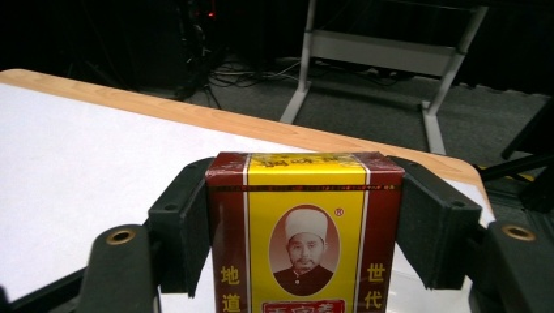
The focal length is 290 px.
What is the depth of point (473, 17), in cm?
131.5
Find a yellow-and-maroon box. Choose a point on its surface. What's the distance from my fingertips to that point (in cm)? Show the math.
Where the fingertips would meet: pixel (298, 172), depth ≈ 11.2 cm
Yellow-and-maroon box: pixel (305, 206), depth ≈ 8.4 cm
Forward = object depth - fingertip depth = 8.4 - 11.2 = -2.8 cm
Right of the fingertips ≈ 0.0 cm
Down from the fingertips ≈ 0.8 cm
Straight-line distance = √(forward² + right² + down²) = √((-2.8)² + 0.0² + 0.8²) = 2.9 cm
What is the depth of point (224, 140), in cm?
37.3
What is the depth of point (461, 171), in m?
0.378
